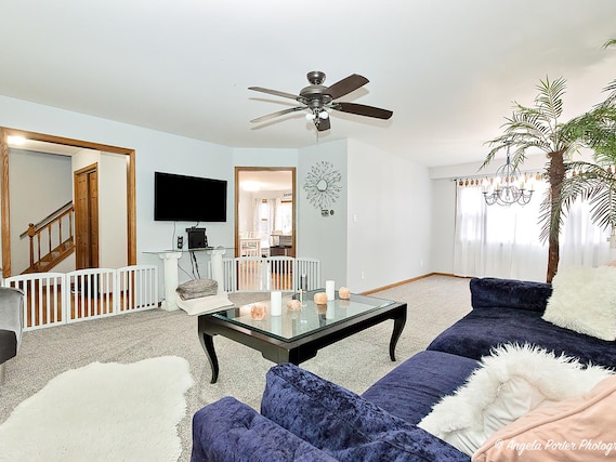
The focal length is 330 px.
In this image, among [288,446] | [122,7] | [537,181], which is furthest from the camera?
[537,181]

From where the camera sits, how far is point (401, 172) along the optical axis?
6204 millimetres

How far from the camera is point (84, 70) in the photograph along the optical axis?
277cm

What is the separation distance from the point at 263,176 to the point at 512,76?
7.20 meters

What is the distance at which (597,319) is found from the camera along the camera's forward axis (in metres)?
1.99

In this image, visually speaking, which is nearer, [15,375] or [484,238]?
[15,375]

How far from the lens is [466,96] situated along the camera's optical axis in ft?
10.8

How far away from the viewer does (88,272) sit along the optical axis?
3835mm

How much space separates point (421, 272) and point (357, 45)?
5557 mm

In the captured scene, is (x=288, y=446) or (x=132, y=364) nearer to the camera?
(x=288, y=446)

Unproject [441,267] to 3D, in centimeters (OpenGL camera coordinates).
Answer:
(292, -81, -734)

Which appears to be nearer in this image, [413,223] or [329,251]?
[329,251]

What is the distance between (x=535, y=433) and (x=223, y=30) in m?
2.50

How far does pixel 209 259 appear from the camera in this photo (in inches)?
206

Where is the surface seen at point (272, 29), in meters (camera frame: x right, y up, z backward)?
(-0.23, 1.31, -2.17)

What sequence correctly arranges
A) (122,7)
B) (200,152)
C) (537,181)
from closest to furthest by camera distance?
(122,7) → (200,152) → (537,181)

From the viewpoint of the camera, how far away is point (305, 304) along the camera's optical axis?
280 centimetres

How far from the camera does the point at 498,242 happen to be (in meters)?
6.42

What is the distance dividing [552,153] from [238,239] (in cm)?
427

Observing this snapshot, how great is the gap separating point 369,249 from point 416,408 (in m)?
4.20

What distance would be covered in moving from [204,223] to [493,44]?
13.7ft

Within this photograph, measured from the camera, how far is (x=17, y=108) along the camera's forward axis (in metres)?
3.47

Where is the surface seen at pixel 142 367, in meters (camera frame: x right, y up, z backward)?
(-1.28, -1.06, -2.58)
